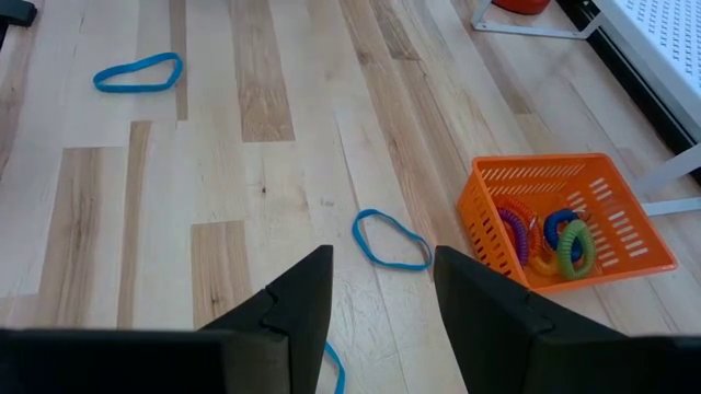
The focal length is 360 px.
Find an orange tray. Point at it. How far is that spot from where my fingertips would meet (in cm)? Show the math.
Where the fingertips would meet: at (385, 260), depth ≈ 10.9 cm
Orange tray: at (565, 181), depth ≈ 34.3 cm
Forward = object depth - fingertip depth = 34.3 - 10.9 = 23.4 cm
Right of the fingertips ≈ 19.7 cm
Down from the fingertips ≈ -3.7 cm
Straight-line distance = sqrt(forward^2 + right^2 + down^2) = sqrt(23.4^2 + 19.7^2 + (-3.7)^2) = 30.8 cm
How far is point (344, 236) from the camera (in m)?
0.29
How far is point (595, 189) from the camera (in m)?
0.34
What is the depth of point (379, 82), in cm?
39.1
